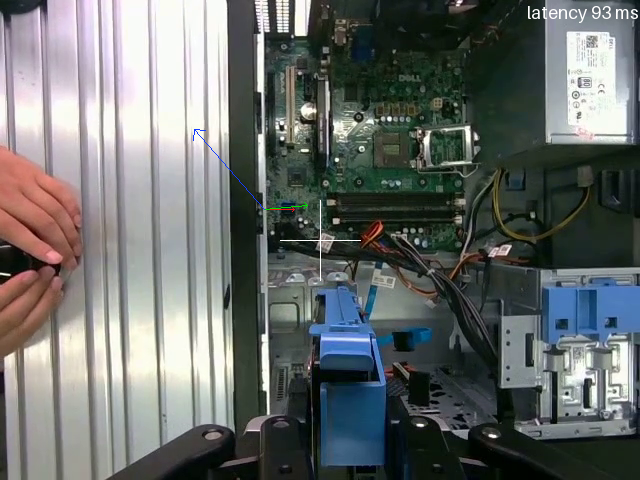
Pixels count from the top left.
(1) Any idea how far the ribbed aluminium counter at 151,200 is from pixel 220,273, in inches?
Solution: Roughly 4.6 inches.
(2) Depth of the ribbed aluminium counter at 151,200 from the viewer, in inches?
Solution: Roughly 18.1 inches from the viewpoint.
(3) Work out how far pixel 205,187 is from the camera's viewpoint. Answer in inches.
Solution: Close to 18.2 inches.
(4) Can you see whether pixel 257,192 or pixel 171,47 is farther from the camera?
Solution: Pixel 171,47, it's more distant.
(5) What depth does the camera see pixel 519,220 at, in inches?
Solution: 19.0 inches.
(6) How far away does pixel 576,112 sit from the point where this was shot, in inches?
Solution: I'd say 13.0 inches.
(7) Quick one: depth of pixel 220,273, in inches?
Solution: Around 18.3 inches.
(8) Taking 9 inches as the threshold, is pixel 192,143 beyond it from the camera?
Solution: yes
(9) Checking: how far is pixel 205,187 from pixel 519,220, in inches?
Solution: It's about 14.9 inches.
